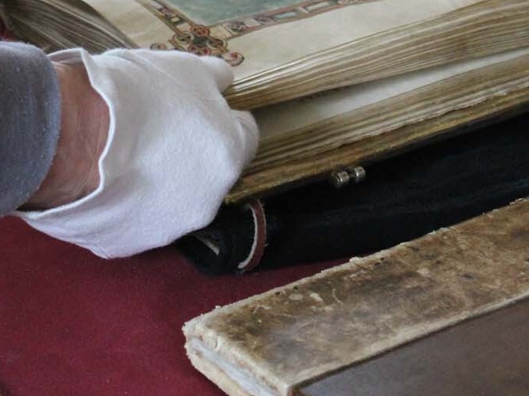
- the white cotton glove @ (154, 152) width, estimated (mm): 115
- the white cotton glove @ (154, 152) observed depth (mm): 1050
